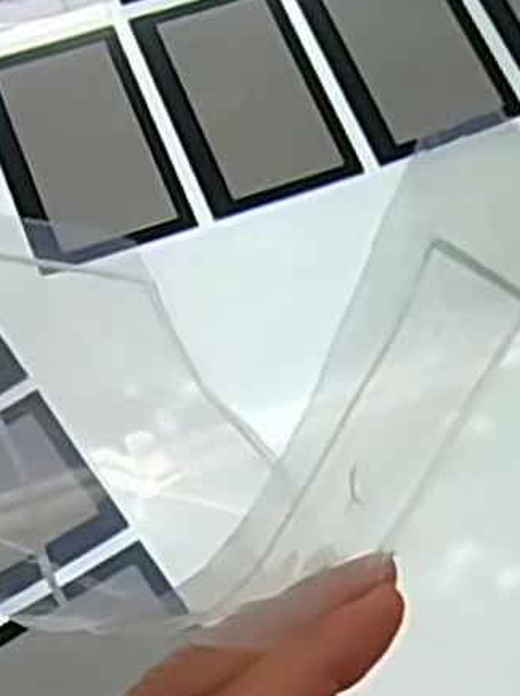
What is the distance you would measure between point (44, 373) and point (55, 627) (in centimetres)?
7.8

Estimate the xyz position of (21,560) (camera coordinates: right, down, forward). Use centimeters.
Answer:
(-6.8, 6.0, 33.5)

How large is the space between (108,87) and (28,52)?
3.2 centimetres

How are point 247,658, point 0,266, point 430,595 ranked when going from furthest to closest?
point 0,266, point 430,595, point 247,658

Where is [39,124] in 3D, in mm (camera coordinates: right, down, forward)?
(-72, -72, 404)

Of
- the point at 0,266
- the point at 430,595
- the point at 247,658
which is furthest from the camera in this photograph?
the point at 0,266

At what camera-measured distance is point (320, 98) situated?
0.41m

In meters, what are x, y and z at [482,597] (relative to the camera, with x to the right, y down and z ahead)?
(0.063, 0.070, 0.327)

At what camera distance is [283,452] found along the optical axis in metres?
0.34

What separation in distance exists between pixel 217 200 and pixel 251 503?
10.8cm

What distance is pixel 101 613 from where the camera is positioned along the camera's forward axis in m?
0.33

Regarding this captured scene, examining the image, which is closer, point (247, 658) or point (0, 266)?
point (247, 658)

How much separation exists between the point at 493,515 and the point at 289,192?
127 mm

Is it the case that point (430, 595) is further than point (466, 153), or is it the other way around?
point (466, 153)

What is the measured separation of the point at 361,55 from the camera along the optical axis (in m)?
0.42

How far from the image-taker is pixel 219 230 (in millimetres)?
386

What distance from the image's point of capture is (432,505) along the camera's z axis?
340 mm

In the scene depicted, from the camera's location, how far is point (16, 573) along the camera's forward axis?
33.4 cm

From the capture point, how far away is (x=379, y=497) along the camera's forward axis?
1.119 feet

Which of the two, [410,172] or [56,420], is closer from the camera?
[56,420]

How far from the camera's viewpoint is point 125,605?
1.068ft

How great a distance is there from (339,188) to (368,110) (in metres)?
0.03

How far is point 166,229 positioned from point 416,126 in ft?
0.30
